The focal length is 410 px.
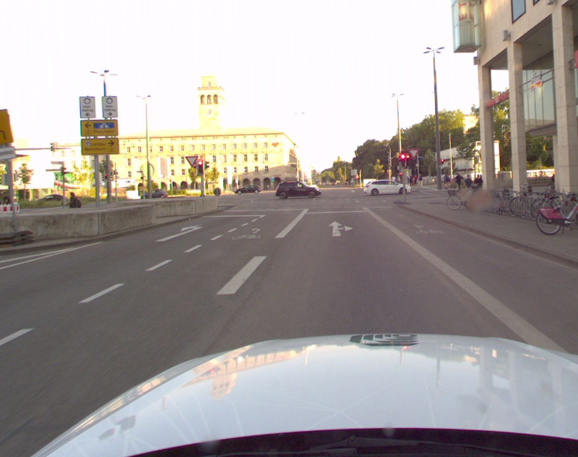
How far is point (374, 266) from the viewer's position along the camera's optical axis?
738 cm

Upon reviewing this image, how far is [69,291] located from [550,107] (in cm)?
2653

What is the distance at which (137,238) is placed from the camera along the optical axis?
1372cm

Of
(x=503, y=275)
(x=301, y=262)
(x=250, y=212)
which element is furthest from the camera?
(x=250, y=212)

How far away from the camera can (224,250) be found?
10178mm

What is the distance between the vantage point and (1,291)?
7400 millimetres

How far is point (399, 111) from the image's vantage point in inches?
2429

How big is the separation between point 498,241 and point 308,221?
9.13m

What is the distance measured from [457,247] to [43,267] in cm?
835

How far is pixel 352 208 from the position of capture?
81.0 feet

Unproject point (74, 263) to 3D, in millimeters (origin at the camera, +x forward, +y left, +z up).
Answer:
(9530, 4118, -611)

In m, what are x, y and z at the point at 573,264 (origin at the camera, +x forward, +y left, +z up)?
(6.25, -4.80, -0.65)

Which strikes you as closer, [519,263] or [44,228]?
[519,263]

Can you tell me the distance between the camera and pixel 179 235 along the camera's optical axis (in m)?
13.9

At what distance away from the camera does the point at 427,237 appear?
10647mm

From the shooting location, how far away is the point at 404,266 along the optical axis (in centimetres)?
721

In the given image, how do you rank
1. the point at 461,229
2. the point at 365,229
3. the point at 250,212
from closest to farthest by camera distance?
the point at 461,229 < the point at 365,229 < the point at 250,212

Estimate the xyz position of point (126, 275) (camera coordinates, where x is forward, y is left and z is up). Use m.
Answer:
(8.10, 2.68, -0.75)

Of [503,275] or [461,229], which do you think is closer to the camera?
[503,275]

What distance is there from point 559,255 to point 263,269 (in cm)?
536

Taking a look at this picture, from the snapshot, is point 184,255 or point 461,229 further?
point 461,229

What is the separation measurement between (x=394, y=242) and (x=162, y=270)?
5.23 meters

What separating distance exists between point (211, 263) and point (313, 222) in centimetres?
862
